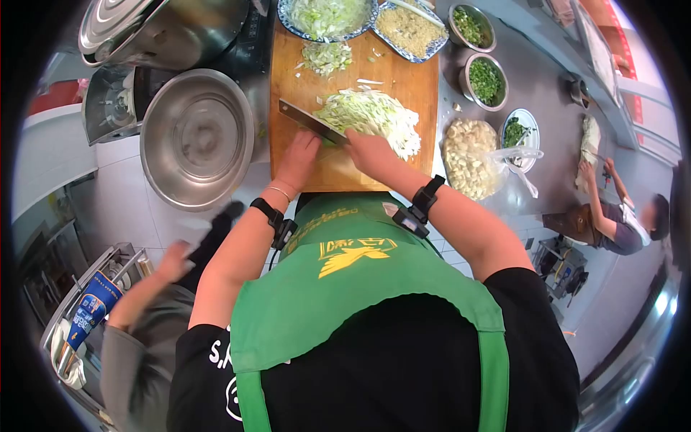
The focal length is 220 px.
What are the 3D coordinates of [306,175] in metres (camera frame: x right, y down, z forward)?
(-0.092, -0.087, 0.460)

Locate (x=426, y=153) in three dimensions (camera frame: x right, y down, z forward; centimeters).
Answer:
(20.7, -17.2, 56.1)

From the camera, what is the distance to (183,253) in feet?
1.93

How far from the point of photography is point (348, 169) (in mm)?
556

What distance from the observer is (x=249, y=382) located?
117 mm

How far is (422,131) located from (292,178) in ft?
1.16

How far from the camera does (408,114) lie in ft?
1.66

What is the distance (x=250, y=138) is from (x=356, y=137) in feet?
0.73

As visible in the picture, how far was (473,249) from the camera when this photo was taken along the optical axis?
1.002 ft

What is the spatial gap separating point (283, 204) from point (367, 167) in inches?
7.11

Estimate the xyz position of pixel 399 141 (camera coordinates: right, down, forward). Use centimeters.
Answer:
(12.5, -19.1, 53.0)

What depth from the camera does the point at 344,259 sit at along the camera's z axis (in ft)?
0.73

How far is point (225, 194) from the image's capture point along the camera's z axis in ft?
1.52

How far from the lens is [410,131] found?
20.61 inches

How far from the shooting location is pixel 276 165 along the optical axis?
504mm
